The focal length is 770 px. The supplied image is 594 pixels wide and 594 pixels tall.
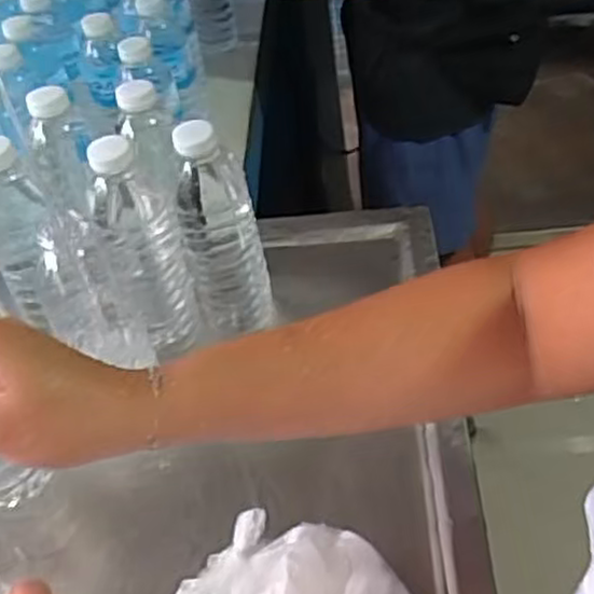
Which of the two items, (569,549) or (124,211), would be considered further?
(569,549)

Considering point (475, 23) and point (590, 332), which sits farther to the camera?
point (475, 23)

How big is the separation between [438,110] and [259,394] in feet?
2.46

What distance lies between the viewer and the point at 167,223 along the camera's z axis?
24.94 inches

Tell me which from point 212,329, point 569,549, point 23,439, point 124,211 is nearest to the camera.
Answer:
point 23,439

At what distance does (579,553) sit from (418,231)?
479 mm

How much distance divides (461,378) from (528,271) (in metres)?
0.07

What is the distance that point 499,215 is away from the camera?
6.662 feet

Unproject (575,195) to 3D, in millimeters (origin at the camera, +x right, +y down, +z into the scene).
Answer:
(766, -279, 2070)

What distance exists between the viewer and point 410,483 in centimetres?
59.0

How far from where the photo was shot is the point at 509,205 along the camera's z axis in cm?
203.8

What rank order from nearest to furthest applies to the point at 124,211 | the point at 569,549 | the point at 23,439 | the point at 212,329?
1. the point at 23,439
2. the point at 124,211
3. the point at 212,329
4. the point at 569,549

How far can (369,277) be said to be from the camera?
0.72m

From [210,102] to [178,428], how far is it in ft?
2.33

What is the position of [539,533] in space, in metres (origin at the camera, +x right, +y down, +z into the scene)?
(0.299, 0.288, 0.969)

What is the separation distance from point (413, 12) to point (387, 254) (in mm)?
372

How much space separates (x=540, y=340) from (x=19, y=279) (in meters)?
0.42

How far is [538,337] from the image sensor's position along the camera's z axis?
41.1 cm

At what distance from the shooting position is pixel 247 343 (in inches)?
15.86

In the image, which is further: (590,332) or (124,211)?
(124,211)

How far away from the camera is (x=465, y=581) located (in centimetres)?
52.4

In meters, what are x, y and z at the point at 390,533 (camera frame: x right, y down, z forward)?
(0.070, 0.172, 0.585)

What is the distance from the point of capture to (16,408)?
0.35m
